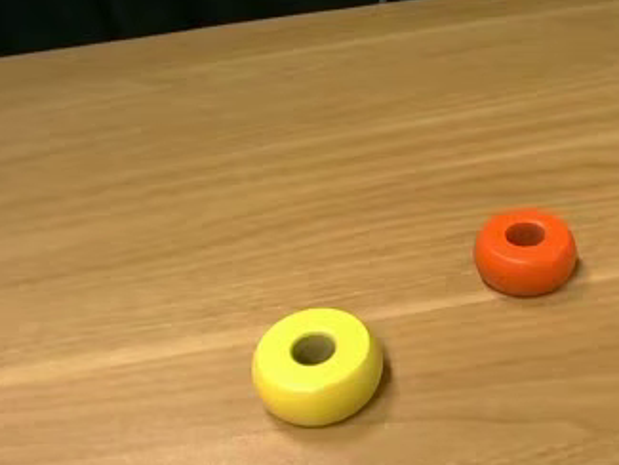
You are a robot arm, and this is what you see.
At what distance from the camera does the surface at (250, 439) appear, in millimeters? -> 272 millimeters
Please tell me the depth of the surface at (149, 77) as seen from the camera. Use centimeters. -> 54.8 centimeters
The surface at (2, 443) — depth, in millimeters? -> 294 millimeters
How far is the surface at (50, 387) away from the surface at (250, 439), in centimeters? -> 9.3 centimeters
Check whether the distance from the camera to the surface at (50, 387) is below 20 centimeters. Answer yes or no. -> no
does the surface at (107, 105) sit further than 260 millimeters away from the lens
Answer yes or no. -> yes
